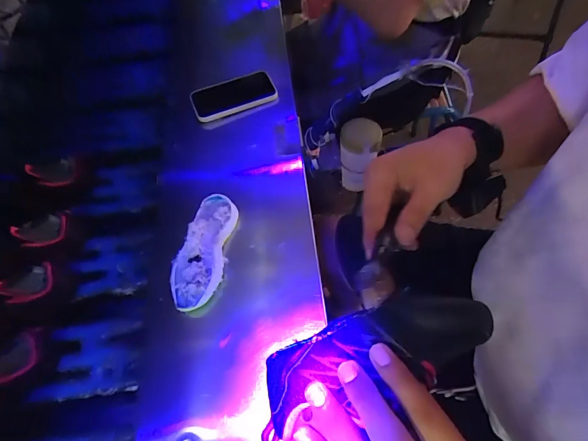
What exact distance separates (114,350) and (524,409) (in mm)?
513

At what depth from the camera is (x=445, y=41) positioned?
72.6cm

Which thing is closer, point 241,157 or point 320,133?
point 320,133

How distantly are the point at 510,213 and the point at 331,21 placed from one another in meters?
0.671

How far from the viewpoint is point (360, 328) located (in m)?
0.236

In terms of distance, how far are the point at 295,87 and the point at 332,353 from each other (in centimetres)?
88.7

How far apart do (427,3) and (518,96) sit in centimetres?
32.5

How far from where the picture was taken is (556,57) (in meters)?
0.375

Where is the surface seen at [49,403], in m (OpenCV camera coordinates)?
(-0.324, 0.244, 0.496)

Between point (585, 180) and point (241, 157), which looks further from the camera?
point (241, 157)

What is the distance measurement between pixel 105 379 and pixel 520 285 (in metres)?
0.531

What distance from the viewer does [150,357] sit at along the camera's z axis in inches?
20.56

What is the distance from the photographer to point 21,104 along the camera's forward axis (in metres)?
0.798

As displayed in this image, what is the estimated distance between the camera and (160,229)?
23.61 inches

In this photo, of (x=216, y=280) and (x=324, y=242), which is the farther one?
(x=324, y=242)

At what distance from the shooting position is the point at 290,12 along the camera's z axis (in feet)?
3.800

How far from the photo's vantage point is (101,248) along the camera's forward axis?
23.75 inches

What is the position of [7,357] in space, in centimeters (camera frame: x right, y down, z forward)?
(-35.1, 16.9, 46.2)

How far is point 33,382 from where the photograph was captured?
20.16 inches

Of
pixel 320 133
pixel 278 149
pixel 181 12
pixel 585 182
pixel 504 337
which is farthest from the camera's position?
pixel 181 12

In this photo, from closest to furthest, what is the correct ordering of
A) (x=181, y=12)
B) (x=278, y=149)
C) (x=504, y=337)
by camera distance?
(x=504, y=337) → (x=278, y=149) → (x=181, y=12)

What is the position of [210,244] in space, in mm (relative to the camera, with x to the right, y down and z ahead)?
(-118, 35, 518)

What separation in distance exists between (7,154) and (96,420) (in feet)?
1.809
